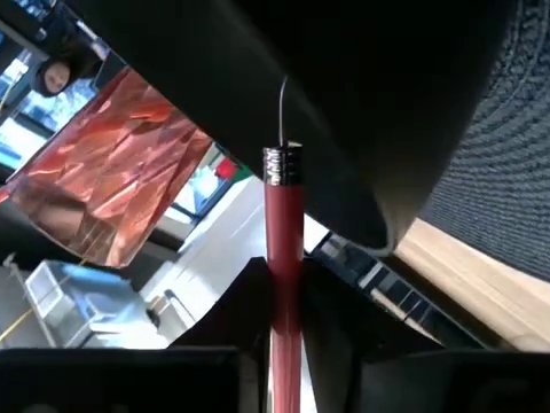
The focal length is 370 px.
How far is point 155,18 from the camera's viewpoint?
145mm

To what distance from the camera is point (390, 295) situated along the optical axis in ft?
9.436

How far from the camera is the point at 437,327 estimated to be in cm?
274.2

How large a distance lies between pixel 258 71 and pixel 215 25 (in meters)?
0.025

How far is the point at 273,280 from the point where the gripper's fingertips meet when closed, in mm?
21

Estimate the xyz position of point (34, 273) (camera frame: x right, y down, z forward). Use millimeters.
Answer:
(-2348, 655, 3448)

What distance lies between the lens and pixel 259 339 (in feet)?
0.200

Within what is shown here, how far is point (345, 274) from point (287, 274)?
3.413 m

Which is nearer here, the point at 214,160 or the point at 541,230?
the point at 541,230

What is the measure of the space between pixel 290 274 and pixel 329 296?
0.050ft

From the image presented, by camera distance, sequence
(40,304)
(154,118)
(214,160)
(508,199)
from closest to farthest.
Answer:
(508,199), (154,118), (214,160), (40,304)

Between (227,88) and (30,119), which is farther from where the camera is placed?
(30,119)

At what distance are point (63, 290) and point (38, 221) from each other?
12.268ft

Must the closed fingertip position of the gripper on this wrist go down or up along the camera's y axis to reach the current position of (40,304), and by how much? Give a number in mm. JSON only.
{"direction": "down", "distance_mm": 908}

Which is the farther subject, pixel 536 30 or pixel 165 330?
pixel 165 330

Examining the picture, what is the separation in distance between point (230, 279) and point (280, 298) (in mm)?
4672

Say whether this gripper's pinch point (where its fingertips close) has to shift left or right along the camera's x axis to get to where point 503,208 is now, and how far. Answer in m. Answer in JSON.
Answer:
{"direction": "right", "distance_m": 0.099}

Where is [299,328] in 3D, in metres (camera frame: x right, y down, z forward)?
(0.006, 0.031, 0.094)

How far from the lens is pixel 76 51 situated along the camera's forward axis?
7.107 feet

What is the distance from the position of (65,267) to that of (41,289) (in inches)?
12.80

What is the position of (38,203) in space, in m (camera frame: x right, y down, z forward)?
(-0.132, -0.002, 0.197)

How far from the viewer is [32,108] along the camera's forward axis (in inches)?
115.53

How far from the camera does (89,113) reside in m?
0.208

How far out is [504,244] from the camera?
20.3 centimetres

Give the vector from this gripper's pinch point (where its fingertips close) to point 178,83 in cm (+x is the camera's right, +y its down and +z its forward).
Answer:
(-4.6, -7.4, 5.1)

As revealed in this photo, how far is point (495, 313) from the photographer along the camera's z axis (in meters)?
0.363

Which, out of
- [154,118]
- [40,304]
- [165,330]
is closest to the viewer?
[154,118]
